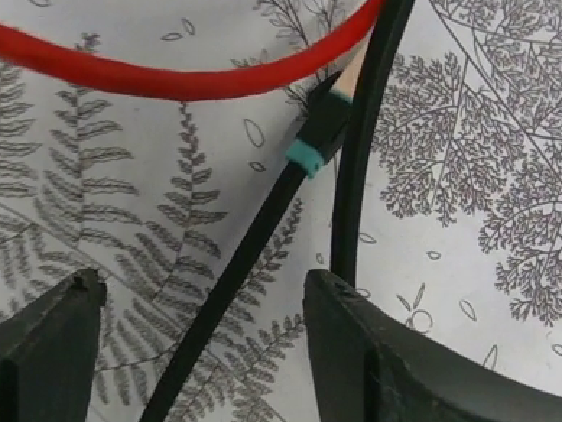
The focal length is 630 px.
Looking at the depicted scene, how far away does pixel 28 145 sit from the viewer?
15.6cm

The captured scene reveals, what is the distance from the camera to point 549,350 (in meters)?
0.198

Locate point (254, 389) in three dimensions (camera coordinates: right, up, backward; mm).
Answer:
(-8, -49, -173)

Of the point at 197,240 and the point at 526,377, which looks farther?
the point at 526,377

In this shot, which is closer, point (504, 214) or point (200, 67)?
point (200, 67)

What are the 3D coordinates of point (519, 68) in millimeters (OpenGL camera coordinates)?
(70, 42, -195)

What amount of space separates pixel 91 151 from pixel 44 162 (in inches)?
0.50

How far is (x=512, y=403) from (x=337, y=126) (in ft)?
0.348

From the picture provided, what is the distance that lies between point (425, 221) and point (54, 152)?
106mm

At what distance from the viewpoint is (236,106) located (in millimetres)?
171

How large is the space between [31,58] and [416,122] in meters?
0.109

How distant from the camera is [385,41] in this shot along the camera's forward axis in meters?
0.159

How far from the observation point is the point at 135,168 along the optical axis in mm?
164

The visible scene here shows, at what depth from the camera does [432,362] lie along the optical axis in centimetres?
9.3

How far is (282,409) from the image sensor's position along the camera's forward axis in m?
0.175

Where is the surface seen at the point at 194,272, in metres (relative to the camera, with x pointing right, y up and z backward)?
(-0.024, -0.017, -0.168)

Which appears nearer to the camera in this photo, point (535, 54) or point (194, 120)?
point (194, 120)

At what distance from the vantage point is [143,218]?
164mm

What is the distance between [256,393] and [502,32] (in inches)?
5.02

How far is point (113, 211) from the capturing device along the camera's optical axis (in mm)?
162

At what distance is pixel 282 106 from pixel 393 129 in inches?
1.31
